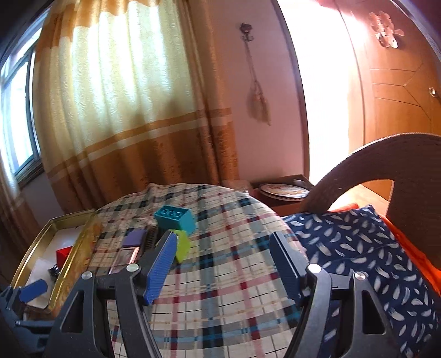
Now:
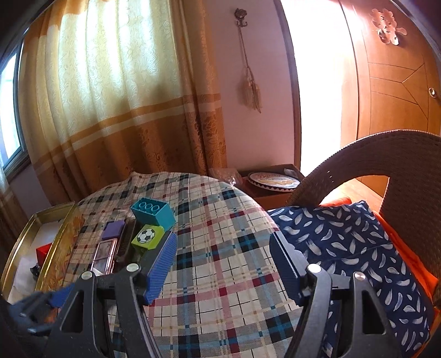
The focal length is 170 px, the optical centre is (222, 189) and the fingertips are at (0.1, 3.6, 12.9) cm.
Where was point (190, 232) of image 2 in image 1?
[210, 236]
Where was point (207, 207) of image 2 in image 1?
[225, 214]
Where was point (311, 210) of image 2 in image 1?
[320, 216]
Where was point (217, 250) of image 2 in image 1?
[236, 250]
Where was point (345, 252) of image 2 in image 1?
[353, 252]
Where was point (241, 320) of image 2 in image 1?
[261, 310]
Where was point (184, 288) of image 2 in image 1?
[207, 285]
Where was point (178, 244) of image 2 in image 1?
[200, 247]
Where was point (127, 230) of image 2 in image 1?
[149, 235]
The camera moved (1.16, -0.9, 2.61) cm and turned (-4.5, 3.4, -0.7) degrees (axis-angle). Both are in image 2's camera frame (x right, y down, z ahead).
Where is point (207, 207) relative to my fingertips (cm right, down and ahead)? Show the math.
Same point in image 1: (225, 214)
Lens distortion: small
Corrected for the turn = (225, 214) rotated by (4.5, -3.4, 0.7) degrees = (215, 200)
Parallax in x = 215 - 207 = 8 px, too small to triangulate
Depth by eye ≈ 27.2 cm
Right of the camera = (x - centre x) · depth / focal length = (207 - 222) · 27.2 / 170 = -2.4 cm
Down from the camera = (y - centre y) · depth / focal length = (207 - 189) · 27.2 / 170 = 2.9 cm
Offset = (right, down, depth) - fingertips = (-2.4, 2.9, 27.2) - (0.1, 3.6, 12.9) = (-2.5, -0.7, 14.3) cm
Between the fingers? no
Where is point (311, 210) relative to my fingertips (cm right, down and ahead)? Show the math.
Same point in image 1: (320, 216)
Lens distortion: too large to triangulate
Depth by eye ≈ 32.3 cm
Right of the camera ≈ 18.9 cm
Down from the camera ≈ 4.5 cm
Offset = (right, down, depth) - fingertips = (18.9, 4.5, 32.3) - (0.1, 3.6, 12.9) = (18.8, 0.9, 19.4) cm
Between the fingers? no
